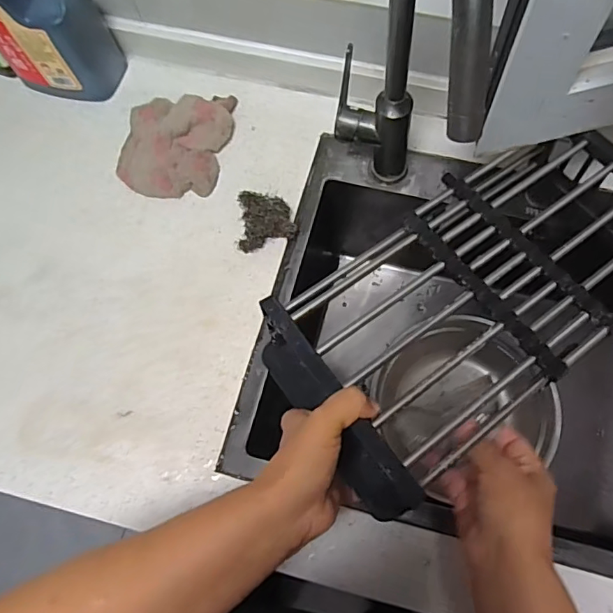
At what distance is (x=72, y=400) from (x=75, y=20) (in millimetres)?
460

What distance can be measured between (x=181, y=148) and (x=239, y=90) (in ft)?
0.43

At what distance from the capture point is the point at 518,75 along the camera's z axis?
15.08 inches

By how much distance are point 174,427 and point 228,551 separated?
26.7 cm

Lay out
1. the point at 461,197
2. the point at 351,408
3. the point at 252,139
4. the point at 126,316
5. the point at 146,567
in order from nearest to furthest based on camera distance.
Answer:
the point at 146,567 → the point at 351,408 → the point at 461,197 → the point at 126,316 → the point at 252,139

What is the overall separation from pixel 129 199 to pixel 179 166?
0.254 feet

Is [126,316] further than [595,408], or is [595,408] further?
[595,408]

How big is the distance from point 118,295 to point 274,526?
1.272 feet

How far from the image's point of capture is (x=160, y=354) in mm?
608

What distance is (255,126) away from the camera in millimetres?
707

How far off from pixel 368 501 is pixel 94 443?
31.7 cm

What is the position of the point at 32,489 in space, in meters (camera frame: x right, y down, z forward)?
(-0.289, 0.194, 0.577)

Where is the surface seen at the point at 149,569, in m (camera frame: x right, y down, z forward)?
(-0.093, 0.157, 0.320)

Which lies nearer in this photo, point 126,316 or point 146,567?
point 146,567

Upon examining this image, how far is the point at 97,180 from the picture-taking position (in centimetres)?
70.6

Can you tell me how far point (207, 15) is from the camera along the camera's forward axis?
716 millimetres

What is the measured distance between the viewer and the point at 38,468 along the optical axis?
0.58 m

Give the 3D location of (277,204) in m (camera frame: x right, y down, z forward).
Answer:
(-0.034, -0.126, 0.636)

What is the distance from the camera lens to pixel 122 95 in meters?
0.74

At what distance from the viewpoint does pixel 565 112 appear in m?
0.45

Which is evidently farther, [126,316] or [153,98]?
[153,98]

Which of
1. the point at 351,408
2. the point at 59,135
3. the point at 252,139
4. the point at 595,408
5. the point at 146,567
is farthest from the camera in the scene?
the point at 595,408

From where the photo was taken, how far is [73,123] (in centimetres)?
77.0
